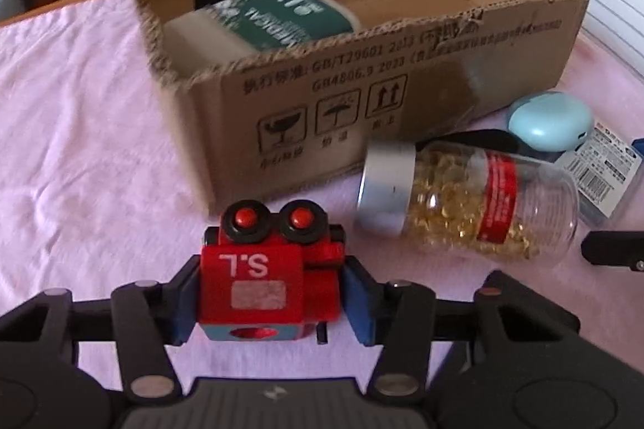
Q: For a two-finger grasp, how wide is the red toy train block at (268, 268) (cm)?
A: about 4.5 cm
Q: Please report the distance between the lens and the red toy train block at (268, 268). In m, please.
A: about 0.127 m
